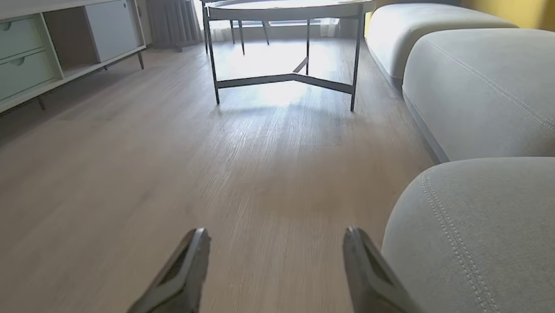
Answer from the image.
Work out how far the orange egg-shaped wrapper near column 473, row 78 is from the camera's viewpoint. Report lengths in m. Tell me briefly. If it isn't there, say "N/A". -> N/A
Find the distance between pixel column 78, row 286 and pixel column 212, row 149. Report lengths in m. Tell me briefly. -> About 0.65 m.
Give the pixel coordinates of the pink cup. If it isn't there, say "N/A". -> N/A
What's nearer the camera in this picture, pixel column 378, row 189 or the round coffee table near column 287, row 8? Tell me briefly. If it isn't there, say "N/A". -> The closer one is pixel column 378, row 189.
Tell me how far it is between pixel column 507, row 142 and pixel column 232, row 70. Report lengths in m. Tell me briefly. -> Around 1.76 m, point to point.
